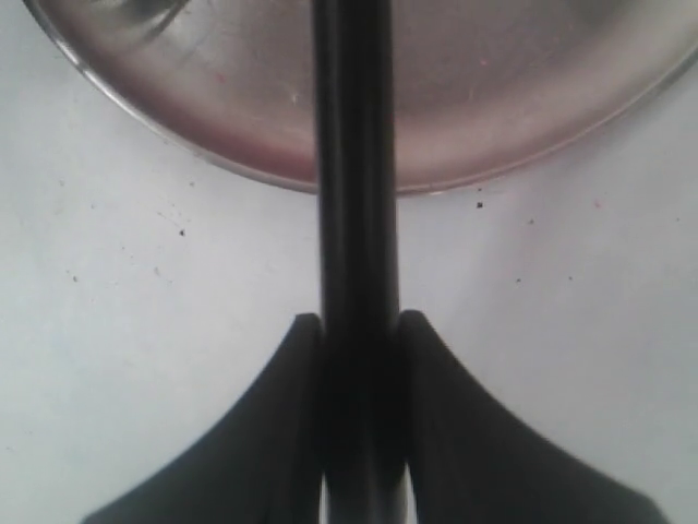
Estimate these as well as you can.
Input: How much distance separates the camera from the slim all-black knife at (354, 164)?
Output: Around 107 millimeters.
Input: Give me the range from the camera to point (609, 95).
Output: Around 187 millimeters.
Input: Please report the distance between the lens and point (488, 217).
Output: 198 millimeters.
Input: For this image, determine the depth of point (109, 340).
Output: Looks like 210 millimeters.
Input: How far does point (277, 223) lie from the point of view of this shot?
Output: Roughly 203 millimeters from the viewpoint.
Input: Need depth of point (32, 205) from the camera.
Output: 208 millimeters.
